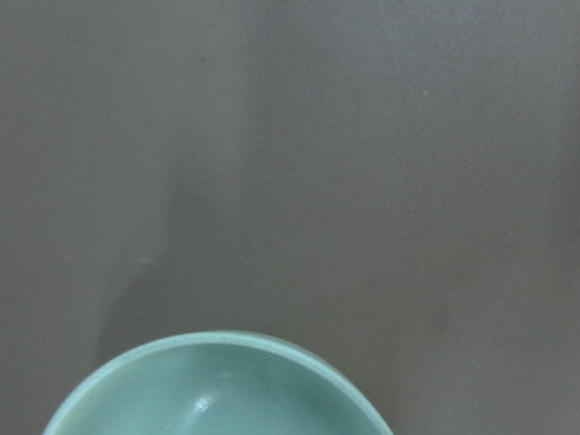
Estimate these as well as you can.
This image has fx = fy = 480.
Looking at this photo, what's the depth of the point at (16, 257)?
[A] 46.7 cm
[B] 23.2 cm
B
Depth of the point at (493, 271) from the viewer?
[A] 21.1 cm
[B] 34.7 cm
A
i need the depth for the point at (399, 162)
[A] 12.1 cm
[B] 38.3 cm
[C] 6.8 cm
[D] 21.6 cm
D
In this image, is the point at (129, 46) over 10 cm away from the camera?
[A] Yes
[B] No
A
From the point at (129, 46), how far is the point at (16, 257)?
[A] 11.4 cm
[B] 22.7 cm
A
